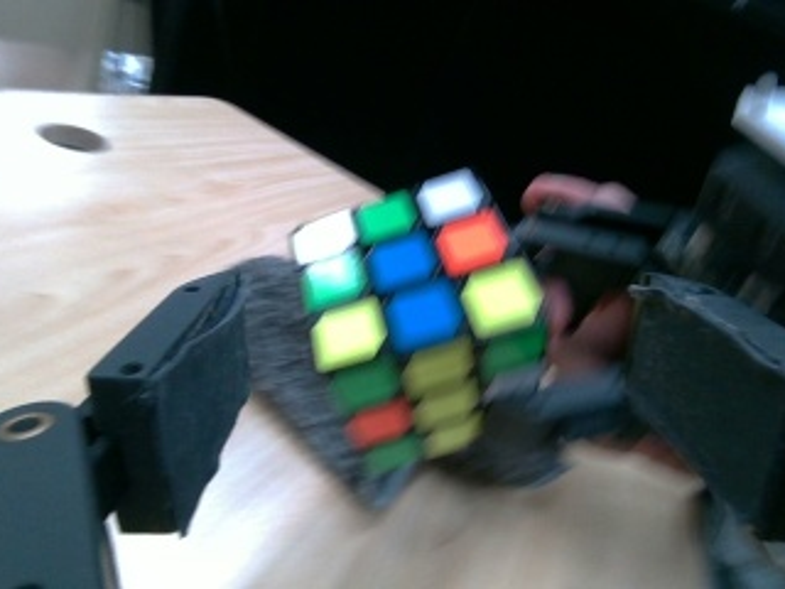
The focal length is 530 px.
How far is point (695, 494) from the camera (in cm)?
34.7
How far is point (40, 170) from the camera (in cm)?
35.7
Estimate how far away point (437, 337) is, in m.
0.13
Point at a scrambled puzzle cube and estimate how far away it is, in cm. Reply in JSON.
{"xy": [423, 298], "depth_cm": 13.4}
